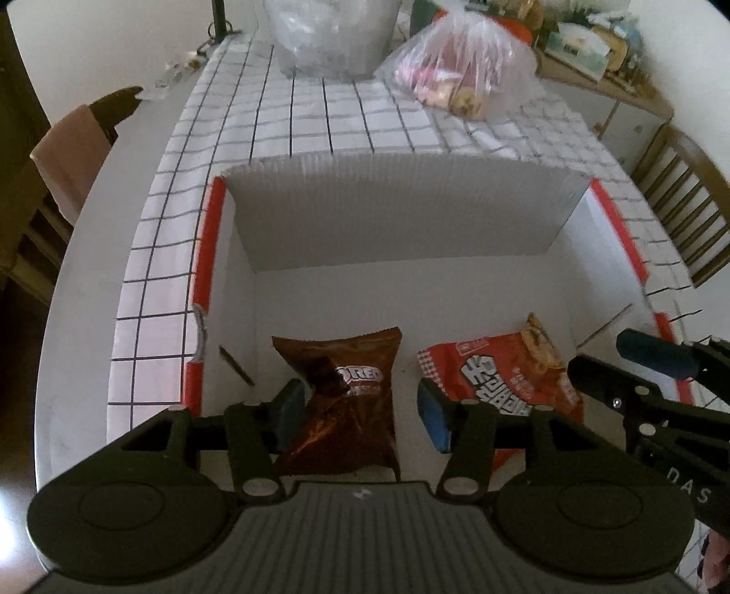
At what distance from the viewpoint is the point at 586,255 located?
236 mm

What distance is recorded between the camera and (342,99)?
1.385ft

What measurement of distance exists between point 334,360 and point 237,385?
2.42 inches

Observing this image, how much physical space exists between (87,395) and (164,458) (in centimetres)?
25.2

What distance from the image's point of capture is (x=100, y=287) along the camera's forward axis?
0.27 metres

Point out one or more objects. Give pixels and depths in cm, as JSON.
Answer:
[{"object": "brown Oreo bag", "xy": [346, 397], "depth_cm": 18.4}, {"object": "red snack bag", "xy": [502, 374], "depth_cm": 21.7}]

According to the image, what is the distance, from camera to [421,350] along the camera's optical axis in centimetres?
24.2

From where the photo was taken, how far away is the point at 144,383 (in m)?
0.23

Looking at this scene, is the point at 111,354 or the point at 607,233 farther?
the point at 111,354

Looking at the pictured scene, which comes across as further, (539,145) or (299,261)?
(539,145)

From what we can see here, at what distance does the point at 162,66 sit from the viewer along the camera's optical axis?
61.2 cm

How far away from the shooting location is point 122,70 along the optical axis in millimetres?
572

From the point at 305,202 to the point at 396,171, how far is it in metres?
0.06

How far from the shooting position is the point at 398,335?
23.5 cm

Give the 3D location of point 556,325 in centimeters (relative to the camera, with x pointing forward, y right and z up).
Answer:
(26.9, 17.4, -1.9)

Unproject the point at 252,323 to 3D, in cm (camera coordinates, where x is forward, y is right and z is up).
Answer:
(24.6, -8.2, -1.4)

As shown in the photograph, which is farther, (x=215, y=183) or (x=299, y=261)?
(x=299, y=261)

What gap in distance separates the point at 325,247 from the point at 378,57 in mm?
382
